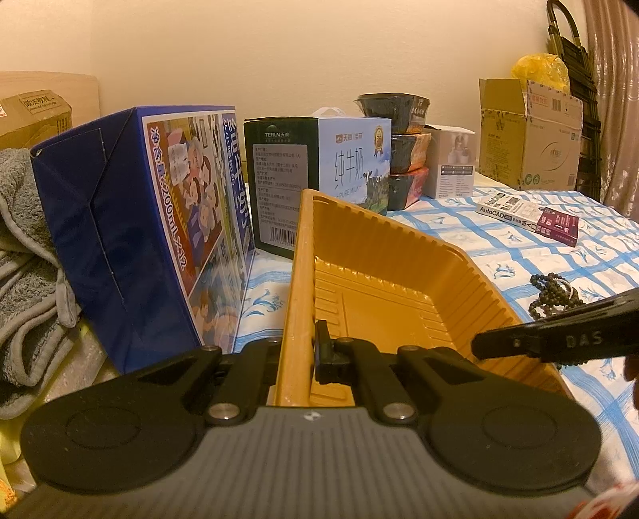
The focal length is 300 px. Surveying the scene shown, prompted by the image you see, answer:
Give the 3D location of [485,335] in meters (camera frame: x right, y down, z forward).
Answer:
(0.119, 0.056, 0.171)

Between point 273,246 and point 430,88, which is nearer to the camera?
point 273,246

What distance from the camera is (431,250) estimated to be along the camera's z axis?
331mm

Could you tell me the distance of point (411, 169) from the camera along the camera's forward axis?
2.060 feet

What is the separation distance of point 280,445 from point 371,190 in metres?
0.498

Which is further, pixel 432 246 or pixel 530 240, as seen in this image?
pixel 530 240

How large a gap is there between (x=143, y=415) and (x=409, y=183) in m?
0.647

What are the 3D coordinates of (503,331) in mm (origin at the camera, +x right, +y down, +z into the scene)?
(123, 50, 156)

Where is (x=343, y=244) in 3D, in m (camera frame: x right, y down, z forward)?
(0.036, -0.008, 0.321)

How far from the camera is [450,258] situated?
1.090 ft

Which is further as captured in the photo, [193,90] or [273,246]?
[193,90]

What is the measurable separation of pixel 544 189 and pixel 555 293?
82.9 cm

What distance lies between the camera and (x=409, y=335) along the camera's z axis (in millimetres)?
264

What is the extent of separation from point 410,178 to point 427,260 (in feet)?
1.103

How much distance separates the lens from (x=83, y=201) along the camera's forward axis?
0.135 m

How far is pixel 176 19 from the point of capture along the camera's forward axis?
0.855 metres

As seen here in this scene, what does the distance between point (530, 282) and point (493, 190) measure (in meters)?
0.606

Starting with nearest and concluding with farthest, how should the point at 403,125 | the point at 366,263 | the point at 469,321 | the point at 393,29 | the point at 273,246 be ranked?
the point at 469,321 < the point at 366,263 < the point at 273,246 < the point at 403,125 < the point at 393,29

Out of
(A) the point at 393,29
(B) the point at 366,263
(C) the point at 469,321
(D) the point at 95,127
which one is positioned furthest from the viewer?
(A) the point at 393,29

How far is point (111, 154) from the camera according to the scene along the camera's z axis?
125 mm

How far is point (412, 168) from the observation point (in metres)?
0.629

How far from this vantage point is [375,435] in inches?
1.91

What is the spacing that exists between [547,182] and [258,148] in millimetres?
1072
